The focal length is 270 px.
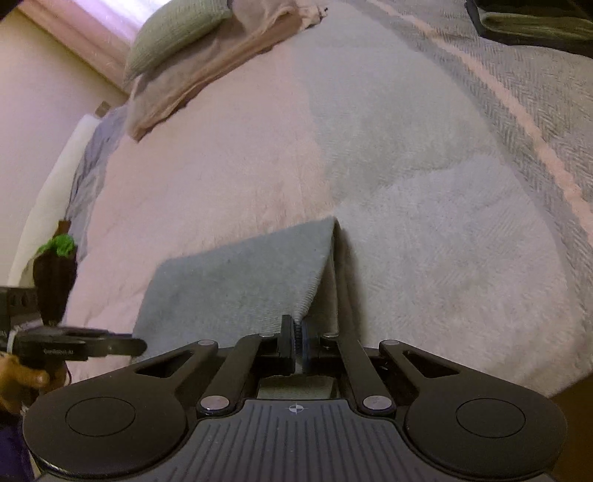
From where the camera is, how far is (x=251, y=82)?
54.4cm

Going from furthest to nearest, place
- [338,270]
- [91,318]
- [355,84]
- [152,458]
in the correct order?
[91,318] > [355,84] > [338,270] > [152,458]

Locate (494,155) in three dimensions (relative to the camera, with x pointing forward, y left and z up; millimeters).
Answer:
(217, -215, 106)

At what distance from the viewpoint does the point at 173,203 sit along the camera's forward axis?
0.51m

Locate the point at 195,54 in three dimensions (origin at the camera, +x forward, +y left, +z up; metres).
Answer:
(0.650, 0.294, 0.628)

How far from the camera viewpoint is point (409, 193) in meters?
0.26

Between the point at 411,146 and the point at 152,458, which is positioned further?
the point at 411,146

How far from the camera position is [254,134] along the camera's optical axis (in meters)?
0.44

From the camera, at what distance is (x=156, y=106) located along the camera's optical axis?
76.2cm

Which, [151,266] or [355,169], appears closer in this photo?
[355,169]

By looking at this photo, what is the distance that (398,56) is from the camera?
335mm

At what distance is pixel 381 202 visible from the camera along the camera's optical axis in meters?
0.27

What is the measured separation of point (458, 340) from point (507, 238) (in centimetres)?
10.2

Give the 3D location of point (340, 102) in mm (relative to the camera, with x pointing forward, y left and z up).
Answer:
(360, -75, 228)

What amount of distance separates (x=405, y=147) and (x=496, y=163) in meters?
0.11

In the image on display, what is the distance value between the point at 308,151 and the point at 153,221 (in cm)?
36.5

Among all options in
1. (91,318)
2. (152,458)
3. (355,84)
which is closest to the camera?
(152,458)

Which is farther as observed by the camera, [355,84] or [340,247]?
[355,84]

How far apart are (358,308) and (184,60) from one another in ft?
2.92

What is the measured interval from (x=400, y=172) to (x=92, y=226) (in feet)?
3.31

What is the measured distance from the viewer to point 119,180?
2.630 ft

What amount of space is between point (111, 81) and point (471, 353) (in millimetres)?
2614

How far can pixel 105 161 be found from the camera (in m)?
1.04
